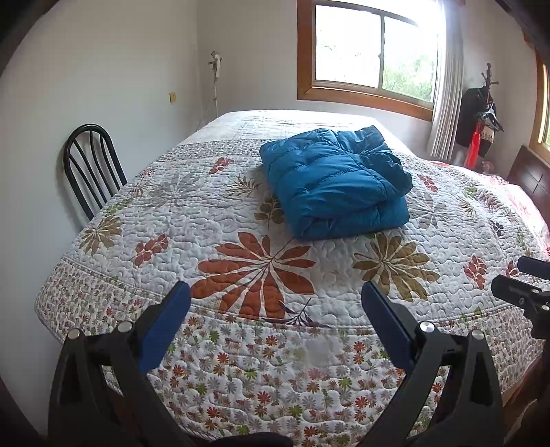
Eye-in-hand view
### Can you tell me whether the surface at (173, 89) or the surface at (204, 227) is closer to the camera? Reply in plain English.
Of the surface at (173, 89) and the surface at (204, 227), the lower depth value goes to the surface at (204, 227).

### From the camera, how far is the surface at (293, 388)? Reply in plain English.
The distance from the camera to the surface at (293, 388) is 16.7 centimetres.

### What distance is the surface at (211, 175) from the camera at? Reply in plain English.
From where the picture was taken, the surface at (211, 175) is about 51.8 centimetres away.

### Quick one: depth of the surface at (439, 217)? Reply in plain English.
Looking through the camera, the surface at (439, 217) is about 36.3 centimetres away.

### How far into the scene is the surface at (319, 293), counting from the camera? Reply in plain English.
The distance from the camera to the surface at (319, 293) is 25.5 centimetres.

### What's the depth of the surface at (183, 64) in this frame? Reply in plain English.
The range from the camera to the surface at (183, 64) is 129.0 centimetres.

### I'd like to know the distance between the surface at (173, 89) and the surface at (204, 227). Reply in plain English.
The Euclidean distance from the surface at (173, 89) to the surface at (204, 227) measures 162.5 centimetres.

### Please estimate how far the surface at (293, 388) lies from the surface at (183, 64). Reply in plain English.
The straight-line distance between the surface at (293, 388) and the surface at (183, 64) is 208.2 centimetres.

